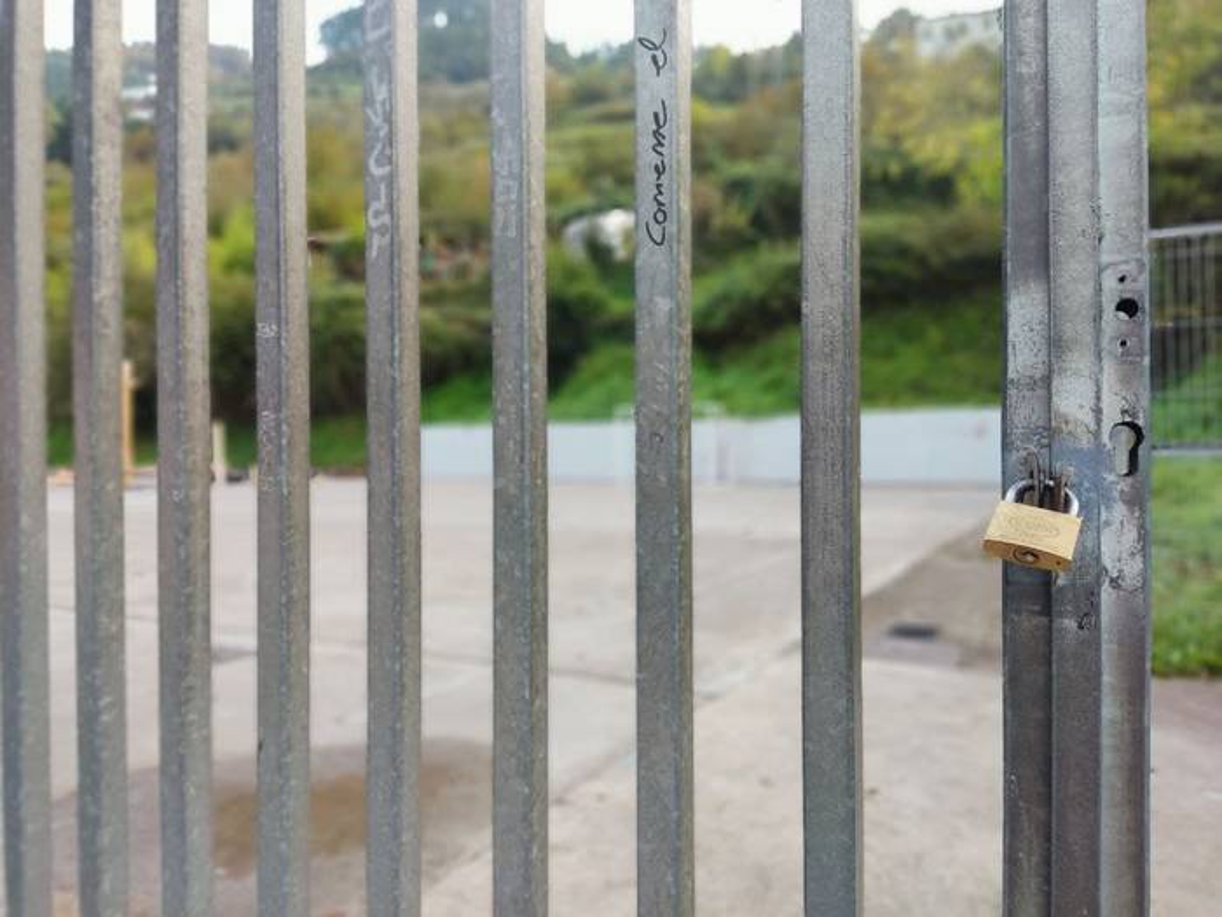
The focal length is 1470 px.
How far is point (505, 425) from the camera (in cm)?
91.5
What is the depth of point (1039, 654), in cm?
86.6
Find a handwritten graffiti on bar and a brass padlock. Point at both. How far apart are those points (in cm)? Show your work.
Handwritten graffiti on bar: pixel (659, 147), depth ≈ 89.3 cm
Brass padlock: pixel (1034, 531), depth ≈ 84.9 cm
Gap across the image ≈ 31.5 cm
Depth gap = 89.3 − 84.9 = 4.4 cm
Distance = √(gap across the image² + depth gap²) = √(31.5² + 4.4²) = 31.8 cm
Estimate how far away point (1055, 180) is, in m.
0.861
